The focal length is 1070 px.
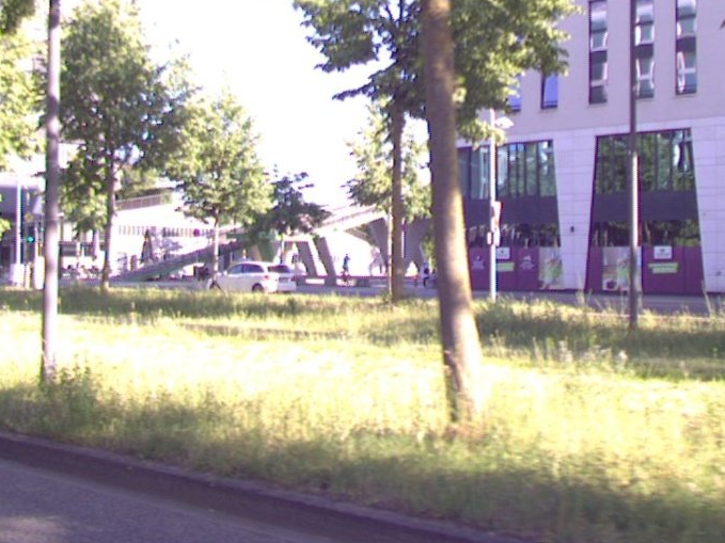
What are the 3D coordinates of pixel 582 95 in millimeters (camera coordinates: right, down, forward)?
(9789, -7602, 46860)

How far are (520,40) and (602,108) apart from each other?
27.7 metres

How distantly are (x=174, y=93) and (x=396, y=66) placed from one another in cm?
1013

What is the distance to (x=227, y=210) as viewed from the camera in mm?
42584

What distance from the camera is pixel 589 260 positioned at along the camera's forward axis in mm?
46840

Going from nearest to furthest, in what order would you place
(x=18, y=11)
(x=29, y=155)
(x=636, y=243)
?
(x=18, y=11) → (x=29, y=155) → (x=636, y=243)

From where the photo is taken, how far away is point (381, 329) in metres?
19.1

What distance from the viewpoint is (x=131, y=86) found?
26.9m

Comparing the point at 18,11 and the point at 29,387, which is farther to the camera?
the point at 18,11

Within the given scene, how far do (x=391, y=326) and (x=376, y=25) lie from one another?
599 cm

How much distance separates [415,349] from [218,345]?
10.2 ft

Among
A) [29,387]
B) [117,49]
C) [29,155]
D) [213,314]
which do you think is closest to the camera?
[29,387]

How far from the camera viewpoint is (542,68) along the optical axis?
20.2 meters

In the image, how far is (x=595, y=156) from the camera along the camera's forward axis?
153 feet

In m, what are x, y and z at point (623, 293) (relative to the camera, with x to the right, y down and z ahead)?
(11.26, 0.94, 45.90)

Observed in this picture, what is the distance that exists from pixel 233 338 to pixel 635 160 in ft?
189

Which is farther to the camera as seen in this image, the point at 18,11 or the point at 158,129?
the point at 158,129

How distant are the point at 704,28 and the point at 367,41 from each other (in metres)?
25.5

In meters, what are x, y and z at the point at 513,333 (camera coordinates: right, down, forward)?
(2.43, 0.95, 17.11)

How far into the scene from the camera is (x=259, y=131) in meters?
43.4

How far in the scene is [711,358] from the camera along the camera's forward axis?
1400 centimetres

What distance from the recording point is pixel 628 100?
45413mm

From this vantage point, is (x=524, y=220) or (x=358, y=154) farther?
(x=524, y=220)
